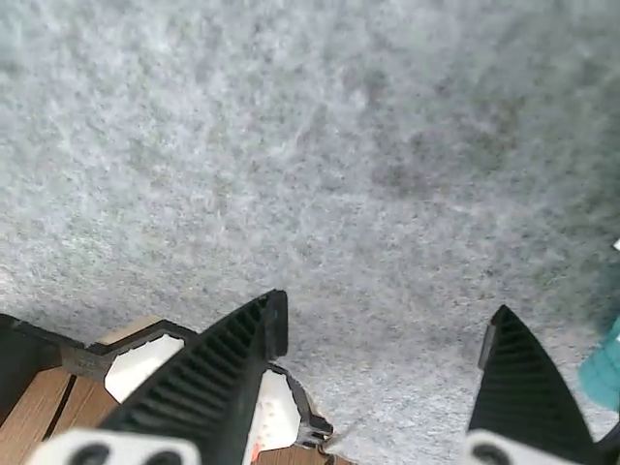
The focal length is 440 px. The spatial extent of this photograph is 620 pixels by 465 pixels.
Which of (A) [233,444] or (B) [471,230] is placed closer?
(A) [233,444]

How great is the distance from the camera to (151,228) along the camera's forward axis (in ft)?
0.582

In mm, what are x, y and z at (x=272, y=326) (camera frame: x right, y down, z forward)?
(-9, 26, 117)

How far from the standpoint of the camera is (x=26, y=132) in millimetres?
155

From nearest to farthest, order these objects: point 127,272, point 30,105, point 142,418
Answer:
point 142,418 → point 30,105 → point 127,272

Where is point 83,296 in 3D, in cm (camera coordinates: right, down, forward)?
(-11.0, 3.4, 21.9)

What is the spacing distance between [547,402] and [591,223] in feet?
0.251

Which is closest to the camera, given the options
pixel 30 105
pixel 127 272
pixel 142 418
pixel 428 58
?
pixel 142 418

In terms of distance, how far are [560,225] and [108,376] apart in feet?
0.701

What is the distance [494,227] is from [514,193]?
15 mm

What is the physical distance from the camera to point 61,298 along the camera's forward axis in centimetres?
22.3

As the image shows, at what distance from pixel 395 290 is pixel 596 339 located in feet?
0.267

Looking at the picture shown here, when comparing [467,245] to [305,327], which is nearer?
[467,245]

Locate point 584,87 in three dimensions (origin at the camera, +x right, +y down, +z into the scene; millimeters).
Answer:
(71, -36, 112)

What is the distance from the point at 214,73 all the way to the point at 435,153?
6.9 cm

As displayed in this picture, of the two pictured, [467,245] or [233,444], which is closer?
[233,444]

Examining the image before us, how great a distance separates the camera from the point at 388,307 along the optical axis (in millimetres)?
184

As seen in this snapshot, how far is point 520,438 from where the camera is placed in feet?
0.259

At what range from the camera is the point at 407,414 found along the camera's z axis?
24.1 cm

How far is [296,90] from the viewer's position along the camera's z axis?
12.7 cm

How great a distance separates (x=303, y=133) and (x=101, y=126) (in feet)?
0.226

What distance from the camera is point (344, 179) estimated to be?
5.70 inches

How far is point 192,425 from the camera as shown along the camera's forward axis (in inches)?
3.23
